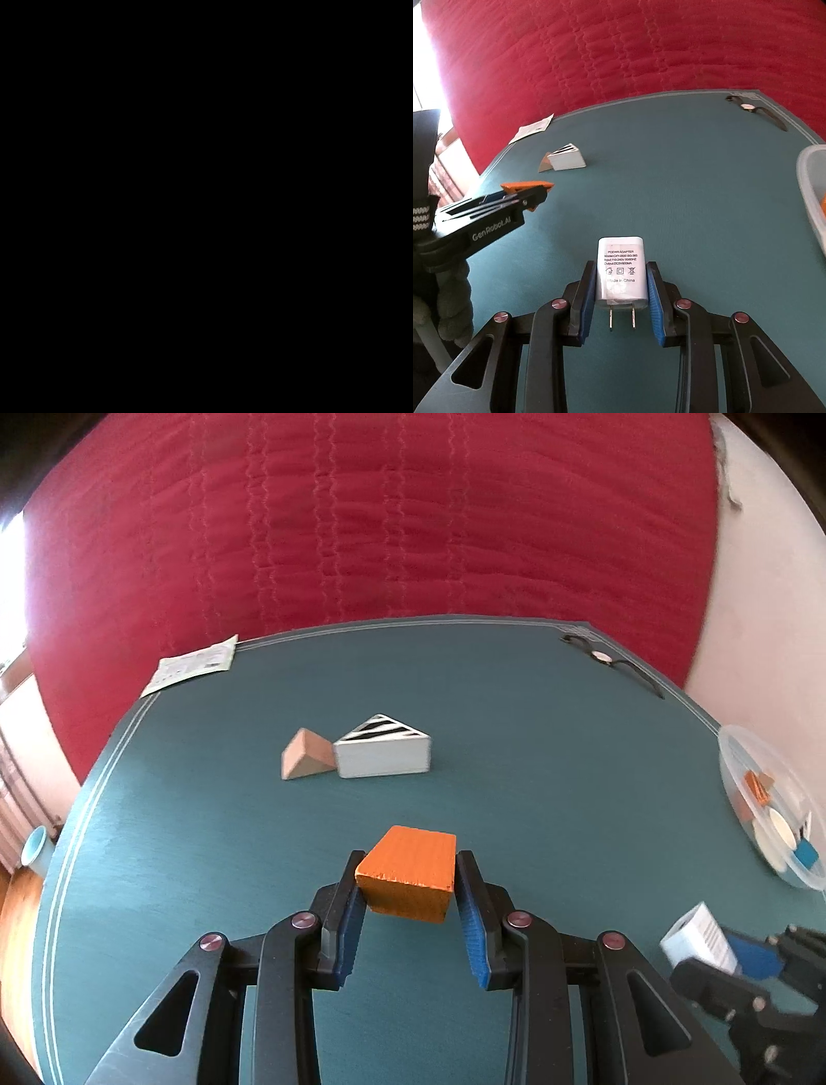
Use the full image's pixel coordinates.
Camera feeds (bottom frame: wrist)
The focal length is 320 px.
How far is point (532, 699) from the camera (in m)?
0.290
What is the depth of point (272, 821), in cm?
18.2
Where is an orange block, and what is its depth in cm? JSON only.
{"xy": [408, 871], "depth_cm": 9.4}
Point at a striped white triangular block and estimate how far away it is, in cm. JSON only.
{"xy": [386, 755], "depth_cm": 19.8}
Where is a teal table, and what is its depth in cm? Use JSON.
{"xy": [517, 734], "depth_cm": 24.8}
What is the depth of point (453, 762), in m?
0.223
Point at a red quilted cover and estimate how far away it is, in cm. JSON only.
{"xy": [362, 528], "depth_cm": 36.0}
